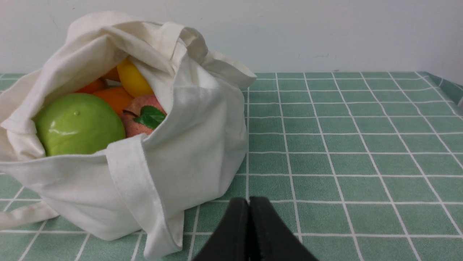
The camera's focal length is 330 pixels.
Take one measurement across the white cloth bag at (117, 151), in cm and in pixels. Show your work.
Real size ≈ 21.2 cm
Endpoints: (100, 238), (144, 21)
Size in pixels = √((144 - 100)² + (238 - 21)²) = 221 px
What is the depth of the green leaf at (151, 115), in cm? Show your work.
Real size ≈ 2.2 cm
Endpoints: (144, 125), (157, 109)
Size in pixels = √((157 - 144)² + (125 - 109)²) = 21 px
Distance = focal length × real size / size in pixels = 330 × 2.2 / 21 = 34.6 cm
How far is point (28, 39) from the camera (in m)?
0.552
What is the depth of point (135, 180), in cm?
22.0
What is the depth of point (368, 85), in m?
0.539
